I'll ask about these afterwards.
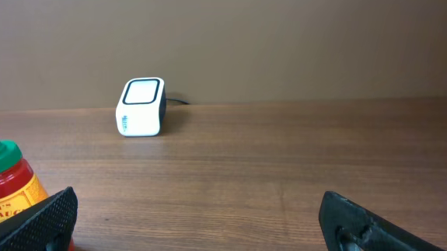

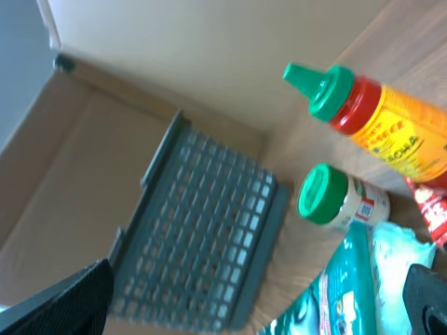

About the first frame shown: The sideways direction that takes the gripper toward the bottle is left.
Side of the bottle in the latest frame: right.
